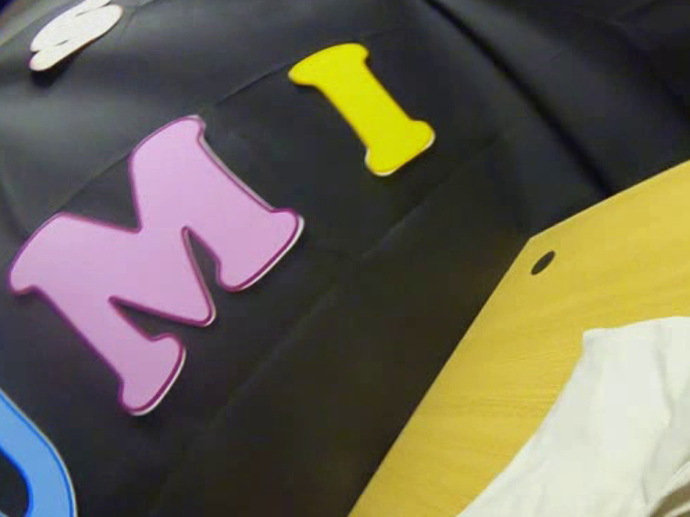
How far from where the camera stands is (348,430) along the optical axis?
566 mm

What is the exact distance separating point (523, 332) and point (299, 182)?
0.408 metres

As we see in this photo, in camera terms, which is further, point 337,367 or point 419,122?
point 419,122

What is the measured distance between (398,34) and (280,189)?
0.512 meters

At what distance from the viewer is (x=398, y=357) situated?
63.3cm

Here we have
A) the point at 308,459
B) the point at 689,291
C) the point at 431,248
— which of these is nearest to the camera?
the point at 689,291

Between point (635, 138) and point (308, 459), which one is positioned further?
point (635, 138)

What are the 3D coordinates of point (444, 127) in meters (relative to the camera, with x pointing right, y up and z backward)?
(0.170, 0.291, -0.821)

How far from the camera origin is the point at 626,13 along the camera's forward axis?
2.096 ft

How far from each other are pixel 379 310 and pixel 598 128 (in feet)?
2.069

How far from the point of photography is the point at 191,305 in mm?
552

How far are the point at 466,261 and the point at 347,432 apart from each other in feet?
1.247

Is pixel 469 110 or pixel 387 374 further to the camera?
pixel 469 110

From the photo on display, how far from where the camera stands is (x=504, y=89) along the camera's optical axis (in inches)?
34.82

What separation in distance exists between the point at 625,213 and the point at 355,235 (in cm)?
40.6

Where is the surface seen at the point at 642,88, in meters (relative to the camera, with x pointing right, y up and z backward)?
(0.534, 0.426, -0.694)

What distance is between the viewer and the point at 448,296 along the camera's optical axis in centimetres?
70.4

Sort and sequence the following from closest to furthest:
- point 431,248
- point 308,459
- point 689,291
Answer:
point 689,291, point 308,459, point 431,248

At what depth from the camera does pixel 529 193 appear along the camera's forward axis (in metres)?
0.859

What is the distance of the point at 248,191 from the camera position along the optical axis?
635mm

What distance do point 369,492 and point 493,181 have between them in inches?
26.05

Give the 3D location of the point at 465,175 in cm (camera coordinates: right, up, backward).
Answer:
(21.3, 17.8, -80.3)

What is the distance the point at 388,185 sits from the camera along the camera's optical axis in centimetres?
73.2
